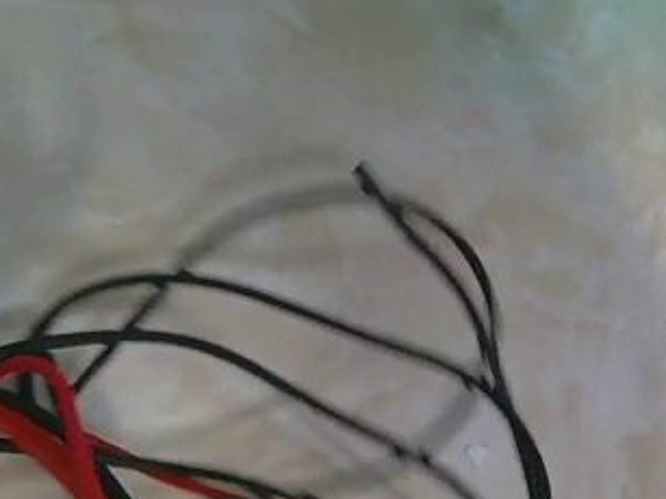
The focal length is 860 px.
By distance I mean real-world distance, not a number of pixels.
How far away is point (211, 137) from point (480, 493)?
0.451ft

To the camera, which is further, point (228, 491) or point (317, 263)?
point (317, 263)

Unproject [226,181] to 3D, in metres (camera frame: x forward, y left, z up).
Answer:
(0.238, 0.028, 0.018)

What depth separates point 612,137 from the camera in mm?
334

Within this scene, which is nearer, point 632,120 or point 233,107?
point 233,107

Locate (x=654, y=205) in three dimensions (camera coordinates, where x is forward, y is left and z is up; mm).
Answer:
(343, -133, 19)

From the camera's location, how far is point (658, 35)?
0.363 metres

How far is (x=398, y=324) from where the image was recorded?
0.261m

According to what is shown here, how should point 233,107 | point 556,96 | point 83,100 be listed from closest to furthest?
point 83,100 < point 233,107 < point 556,96

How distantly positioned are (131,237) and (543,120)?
0.535ft

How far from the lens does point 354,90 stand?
26.7 cm

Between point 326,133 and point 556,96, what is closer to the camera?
point 326,133

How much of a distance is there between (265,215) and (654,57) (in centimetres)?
20.8

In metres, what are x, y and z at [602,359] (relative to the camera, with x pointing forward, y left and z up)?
(0.310, -0.101, -0.041)

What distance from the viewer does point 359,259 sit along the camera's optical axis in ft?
0.845

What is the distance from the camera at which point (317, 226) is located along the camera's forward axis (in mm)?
251

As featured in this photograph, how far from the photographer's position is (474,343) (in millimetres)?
276

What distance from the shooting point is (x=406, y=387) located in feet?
0.849

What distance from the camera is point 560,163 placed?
31.4 centimetres

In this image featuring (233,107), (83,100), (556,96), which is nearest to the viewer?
(83,100)

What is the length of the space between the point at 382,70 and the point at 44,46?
10.2 cm

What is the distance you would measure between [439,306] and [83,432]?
0.119m

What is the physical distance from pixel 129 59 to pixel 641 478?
0.232m
